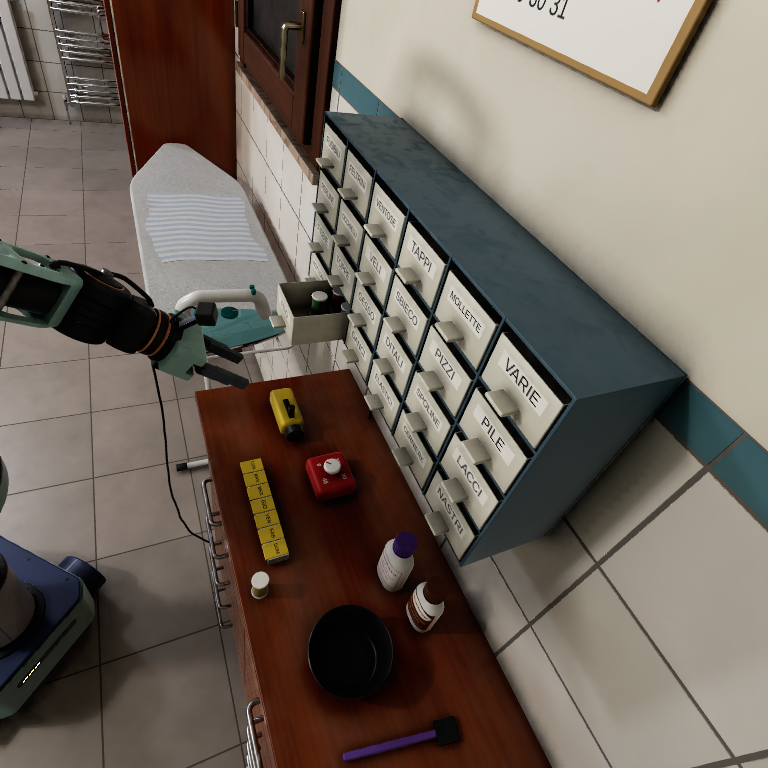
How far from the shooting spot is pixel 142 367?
222.5 cm

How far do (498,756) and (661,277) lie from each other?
70.1cm

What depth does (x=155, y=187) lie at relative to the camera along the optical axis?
1643 millimetres

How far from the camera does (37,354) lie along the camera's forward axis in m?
2.158

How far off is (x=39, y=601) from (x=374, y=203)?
135.6 centimetres

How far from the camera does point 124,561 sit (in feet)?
5.304

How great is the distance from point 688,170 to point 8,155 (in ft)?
14.071

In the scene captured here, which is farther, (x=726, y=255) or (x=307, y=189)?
(x=307, y=189)

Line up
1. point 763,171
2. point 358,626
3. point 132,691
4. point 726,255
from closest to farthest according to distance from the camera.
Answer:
1. point 763,171
2. point 726,255
3. point 358,626
4. point 132,691

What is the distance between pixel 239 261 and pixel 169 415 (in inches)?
37.06

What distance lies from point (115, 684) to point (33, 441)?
98.5 cm

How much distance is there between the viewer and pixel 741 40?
0.367m

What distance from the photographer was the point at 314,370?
152.3cm

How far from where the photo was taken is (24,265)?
47.5 cm

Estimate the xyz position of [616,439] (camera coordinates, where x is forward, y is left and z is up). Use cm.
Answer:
(48.6, -23.4, -5.6)

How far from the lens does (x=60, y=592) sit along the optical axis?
1.301 m

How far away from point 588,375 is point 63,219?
342.1cm

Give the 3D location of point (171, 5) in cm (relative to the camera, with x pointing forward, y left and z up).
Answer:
(166.7, 73.2, 130.3)

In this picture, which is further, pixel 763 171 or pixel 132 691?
pixel 132 691

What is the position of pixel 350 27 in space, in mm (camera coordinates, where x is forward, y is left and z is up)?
(947, 66, 698)

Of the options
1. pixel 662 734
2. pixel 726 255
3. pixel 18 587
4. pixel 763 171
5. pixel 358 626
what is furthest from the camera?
pixel 18 587

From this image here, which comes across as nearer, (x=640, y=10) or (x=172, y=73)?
(x=640, y=10)

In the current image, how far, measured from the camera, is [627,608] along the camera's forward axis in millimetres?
546
